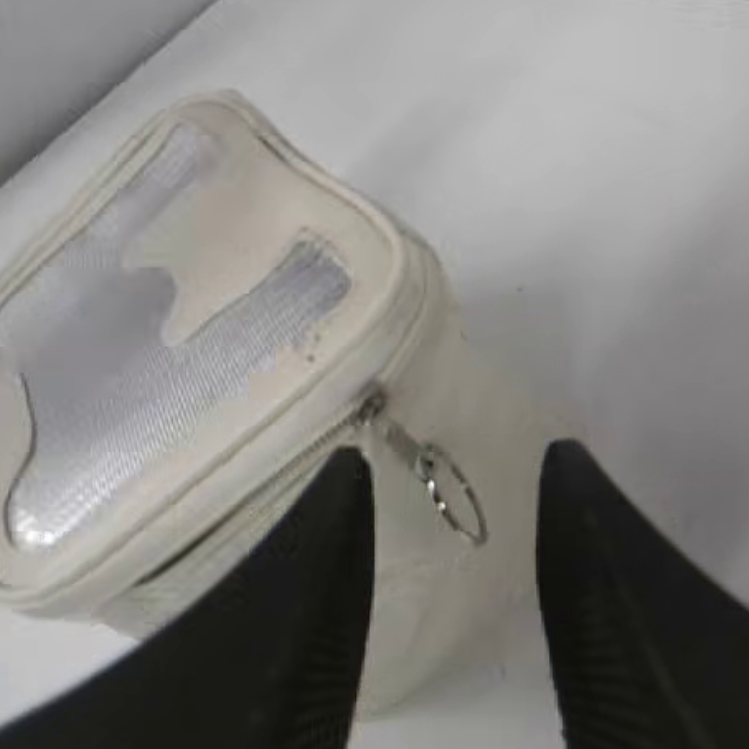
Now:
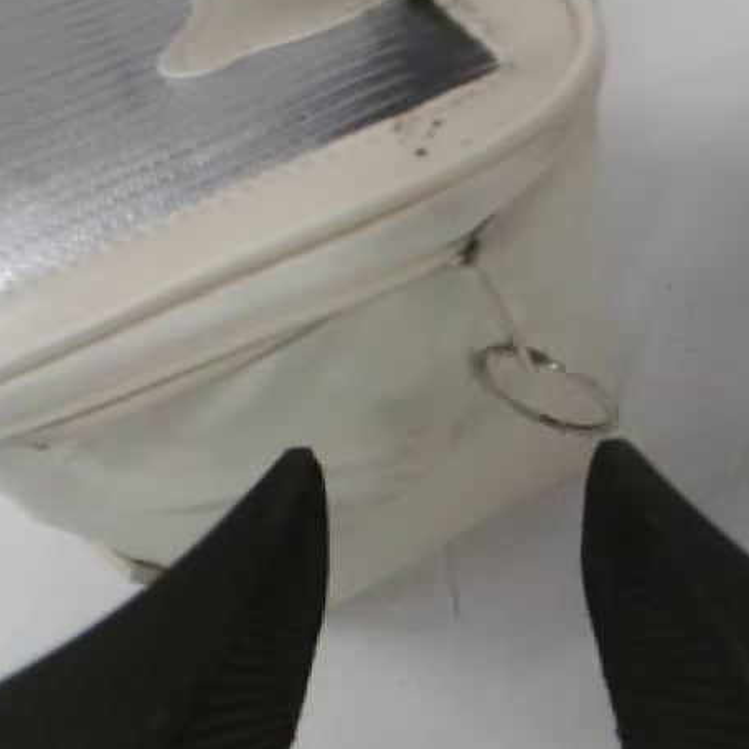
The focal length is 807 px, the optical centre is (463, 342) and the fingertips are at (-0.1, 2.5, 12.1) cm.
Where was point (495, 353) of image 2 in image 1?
[429, 469]
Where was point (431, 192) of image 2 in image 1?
[316, 381]
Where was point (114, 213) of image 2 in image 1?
[164, 430]
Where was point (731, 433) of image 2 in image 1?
[679, 484]
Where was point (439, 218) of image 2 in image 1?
[328, 396]
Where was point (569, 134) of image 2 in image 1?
[419, 317]
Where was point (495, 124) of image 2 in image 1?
[349, 329]
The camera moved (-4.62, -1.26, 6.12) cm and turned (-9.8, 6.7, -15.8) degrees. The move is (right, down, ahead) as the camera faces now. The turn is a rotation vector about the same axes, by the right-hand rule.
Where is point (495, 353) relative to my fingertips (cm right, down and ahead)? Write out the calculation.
In image 1: (429, 469)
Lens distortion: small
Corrected for the turn = (429, 469) rotated by (9.8, -6.7, 15.8) degrees = (321, 305)
Disparity in x = 321 - 495 = -174 px
Pixels from centre = 321 - 463 = -142 px
Depth = (focal length * move right - pixels from centre * move ahead) / disparity = (807 * (-4.62) - (-142) * 6.12) / (-174) = (-3728.34 - (-869.04)) / (-174) = -2859.3 / (-174) = 16.4 cm
Right of the camera = (x - centre x) * depth / focal length = (495 - 463) * 16.4 / 807 = 0.7 cm
Down from the camera = (y - centre y) * depth / focal length = (353 - 342) * 16.4 / 807 = 0.2 cm
Offset = (right, down, depth) - fingertips = (0.7, 0.2, 16.4) - (-0.1, 2.5, 12.1) = (0.8, -2.3, 4.3) cm
If I closed now, would that point be between the fingertips? no
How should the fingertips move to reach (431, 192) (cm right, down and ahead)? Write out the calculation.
In image 1: (316, 381)
Lens distortion: small
Corrected for the turn = (316, 381) rotated by (9.8, -6.7, 15.8) degrees = (229, 186)
Disparity in x = 229 - 431 = -202 px
Pixels from centre = 229 - 463 = -234 px
Depth = (focal length * move right - pixels from centre * move ahead) / disparity = (807 * (-4.62) - (-234) * 6.12) / (-202) = (-3728.34 - (-1432.08)) / (-202) = -2296.26 / (-202) = 11.4 cm
Right of the camera = (x - centre x) * depth / focal length = (431 - 463) * 11.4 / 807 = -0.5 cm
Down from the camera = (y - centre y) * depth / focal length = (192 - 342) * 11.4 / 807 = -2.1 cm
Offset = (right, down, depth) - fingertips = (-0.5, -2.1, 11.4) - (-0.1, 2.5, 12.1) = (-0.4, -4.6, -0.7) cm
If I closed now, would that point be between the fingertips? no
